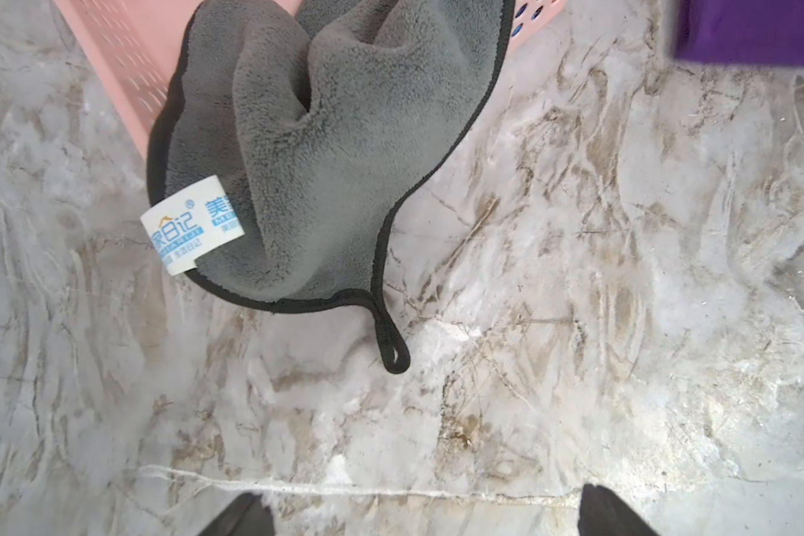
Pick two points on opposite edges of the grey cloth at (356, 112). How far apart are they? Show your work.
Actual span ≈ 13.8 cm
Endpoints: (180, 58), (456, 144)
Apparent span = sqrt((456 - 180)^2 + (144 - 58)^2) = 289 px
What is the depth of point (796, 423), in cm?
22.1
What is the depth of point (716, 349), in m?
0.229
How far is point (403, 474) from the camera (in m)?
0.238
